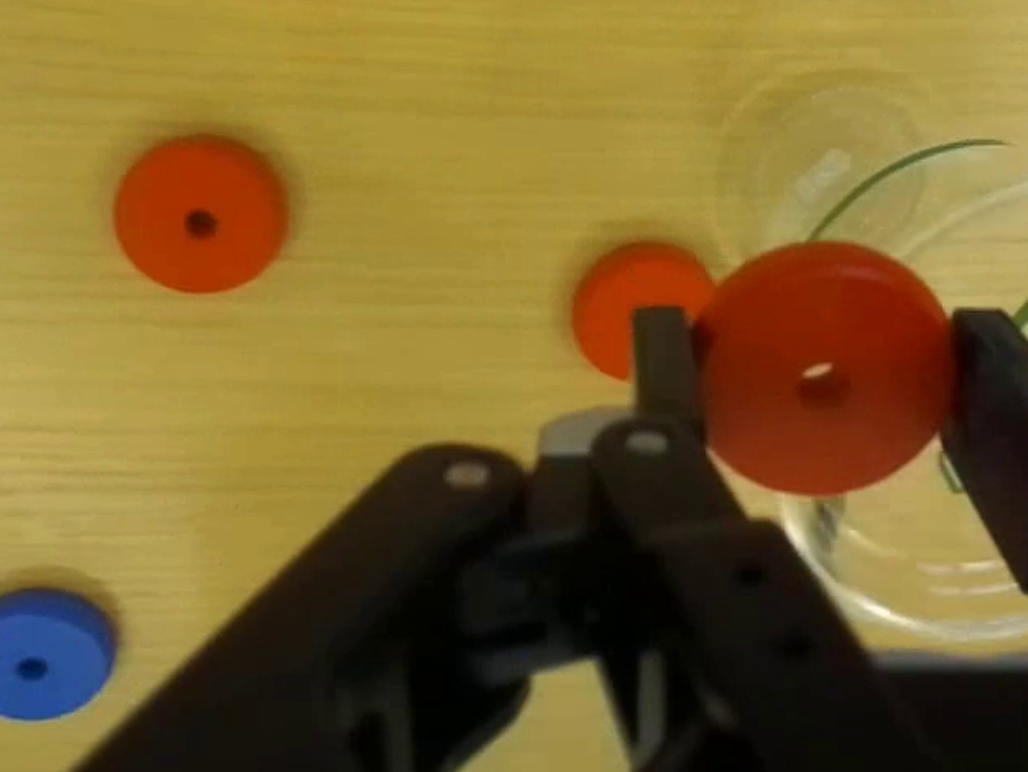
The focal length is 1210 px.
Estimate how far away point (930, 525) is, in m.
0.357
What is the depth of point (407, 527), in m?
0.109
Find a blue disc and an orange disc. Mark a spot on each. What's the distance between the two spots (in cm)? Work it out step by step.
Blue disc: pixel (41, 639), depth ≈ 31.1 cm
Orange disc: pixel (201, 195), depth ≈ 26.9 cm
Offset across the image ≈ 12.6 cm
Depth offset = 31.1 − 26.9 = 4.2 cm
Straight-line distance = √(offset across the image² + depth offset²) = √(12.6² + 4.2²) = 13.3 cm
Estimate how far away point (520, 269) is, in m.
0.300
